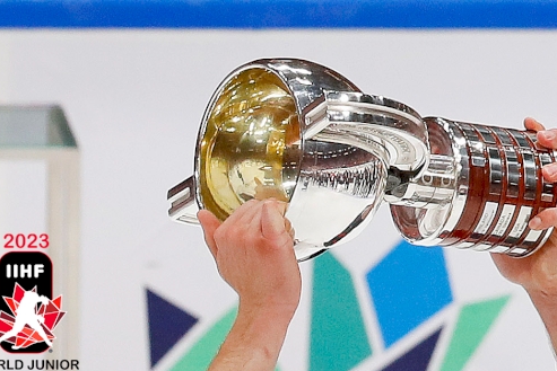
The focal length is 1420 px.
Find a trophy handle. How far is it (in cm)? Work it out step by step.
Pixel: (370, 127)
Opposite edges: (306, 107), (428, 148)
Size in pixels = √((428 − 306)² + (148 − 107)²) = 129 px
Physical size ≈ 13.4 cm
Distance = focal length × physical size / size in pixels = 1420 × 13.4 / 129 = 147.5 cm
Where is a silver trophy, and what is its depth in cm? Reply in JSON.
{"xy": [362, 164], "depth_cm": 156.0}
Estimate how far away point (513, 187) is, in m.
1.623
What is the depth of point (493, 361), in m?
2.117
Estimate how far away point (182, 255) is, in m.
2.127
